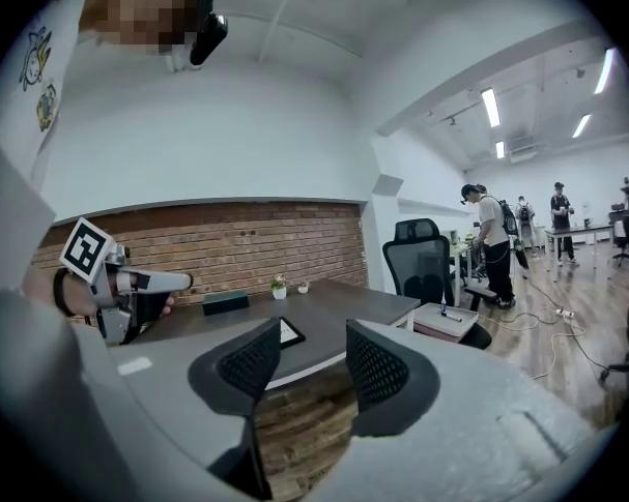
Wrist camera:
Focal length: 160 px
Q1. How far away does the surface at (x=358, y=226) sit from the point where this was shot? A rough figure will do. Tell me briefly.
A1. It's 1.5m away.

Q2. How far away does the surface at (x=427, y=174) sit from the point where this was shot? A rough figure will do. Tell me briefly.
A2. It's 2.2m away.

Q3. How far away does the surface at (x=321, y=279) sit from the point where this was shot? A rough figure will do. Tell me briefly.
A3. It's 1.3m away.

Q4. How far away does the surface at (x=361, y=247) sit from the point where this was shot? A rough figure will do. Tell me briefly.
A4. It's 1.5m away.

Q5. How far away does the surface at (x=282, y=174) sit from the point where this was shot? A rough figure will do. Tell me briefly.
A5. It's 1.0m away.

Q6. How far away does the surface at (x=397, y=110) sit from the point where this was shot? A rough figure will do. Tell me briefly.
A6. It's 1.0m away.

